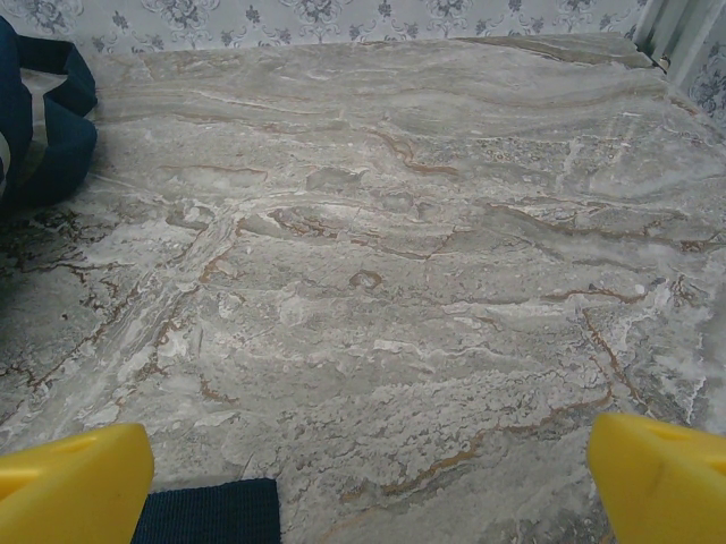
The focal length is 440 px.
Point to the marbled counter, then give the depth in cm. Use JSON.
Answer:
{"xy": [397, 285], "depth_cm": 20.4}

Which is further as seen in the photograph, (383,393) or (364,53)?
(364,53)

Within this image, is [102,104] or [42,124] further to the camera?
[102,104]

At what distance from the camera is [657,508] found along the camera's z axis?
7.4cm

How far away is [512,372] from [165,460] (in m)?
0.132

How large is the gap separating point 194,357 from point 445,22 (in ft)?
1.188

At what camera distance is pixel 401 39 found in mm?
403

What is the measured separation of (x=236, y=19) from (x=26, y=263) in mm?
282

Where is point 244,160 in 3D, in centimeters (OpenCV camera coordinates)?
(-7.4, -6.8, 27.1)

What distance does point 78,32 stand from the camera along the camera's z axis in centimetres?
38.9

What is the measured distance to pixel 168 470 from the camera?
152 millimetres

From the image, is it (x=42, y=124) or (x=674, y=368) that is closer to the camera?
(x=674, y=368)

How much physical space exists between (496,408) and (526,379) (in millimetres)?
18

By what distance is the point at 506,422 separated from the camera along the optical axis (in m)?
0.160

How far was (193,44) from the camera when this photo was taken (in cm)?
40.2

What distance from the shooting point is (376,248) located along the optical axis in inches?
8.65

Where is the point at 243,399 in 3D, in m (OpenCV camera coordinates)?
(-0.047, 0.049, 0.169)

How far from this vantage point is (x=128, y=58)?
369mm
